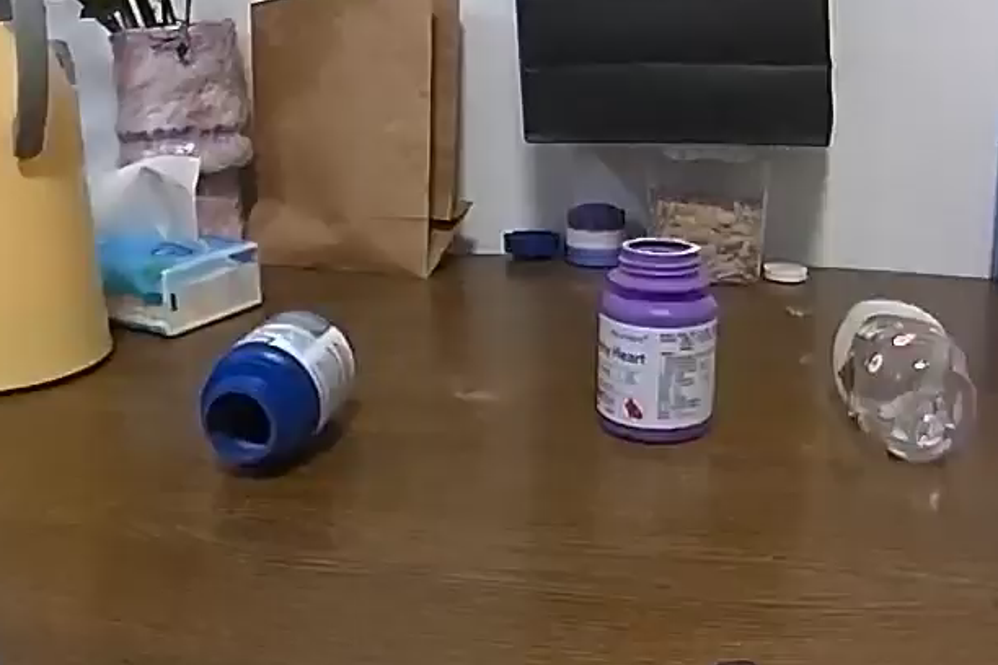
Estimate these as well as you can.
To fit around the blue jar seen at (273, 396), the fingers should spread 6.1 centimetres.
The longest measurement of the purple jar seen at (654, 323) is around 10.4 centimetres.
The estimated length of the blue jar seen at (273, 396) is 9.1 centimetres.
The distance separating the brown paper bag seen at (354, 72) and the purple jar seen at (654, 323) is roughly 47.8 centimetres.
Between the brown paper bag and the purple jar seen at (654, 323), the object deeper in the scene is the brown paper bag.
